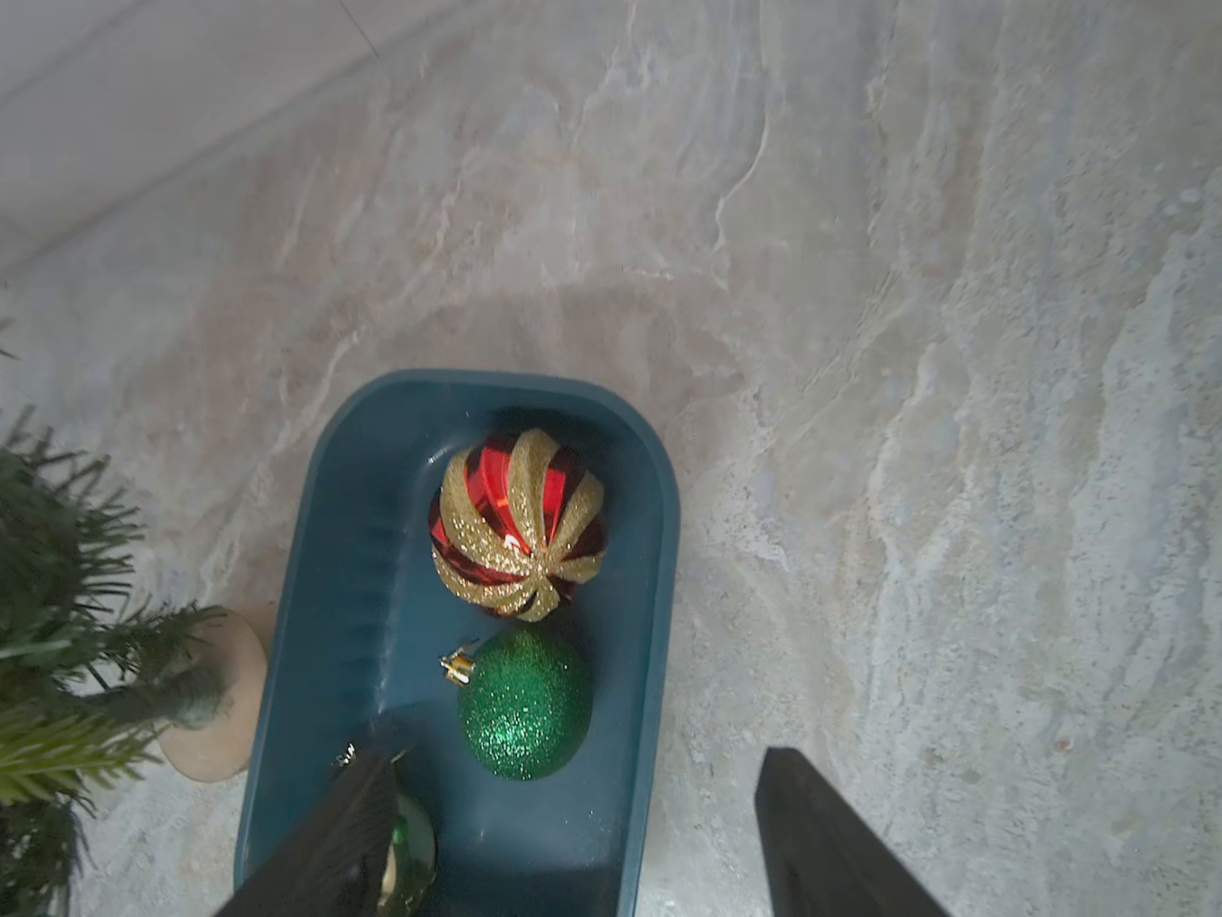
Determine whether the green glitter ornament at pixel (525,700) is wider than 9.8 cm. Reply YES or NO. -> NO
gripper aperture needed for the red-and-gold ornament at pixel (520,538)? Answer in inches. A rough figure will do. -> Best guess: 3 in.
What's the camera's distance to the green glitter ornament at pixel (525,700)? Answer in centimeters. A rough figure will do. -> 22 cm or so.
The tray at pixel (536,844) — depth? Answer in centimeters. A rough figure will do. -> 26 cm or so.
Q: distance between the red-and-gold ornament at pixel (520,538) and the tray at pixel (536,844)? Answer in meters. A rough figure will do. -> Best guess: 0.15 m.
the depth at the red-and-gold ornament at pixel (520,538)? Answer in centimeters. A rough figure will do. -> The camera is 20 cm from the red-and-gold ornament at pixel (520,538).
